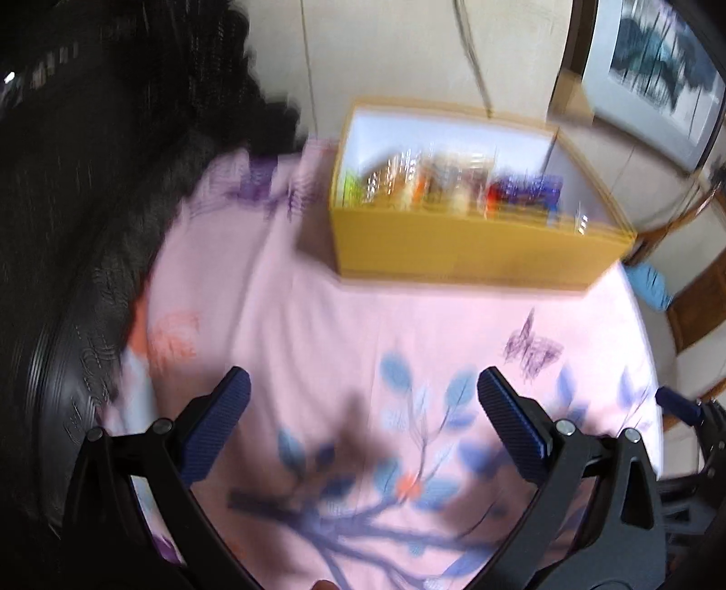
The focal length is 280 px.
### Point to a pink floral cloth.
(354, 327)

### Find the depth of the yellow cardboard box at (477, 245). Round it.
about 23 cm

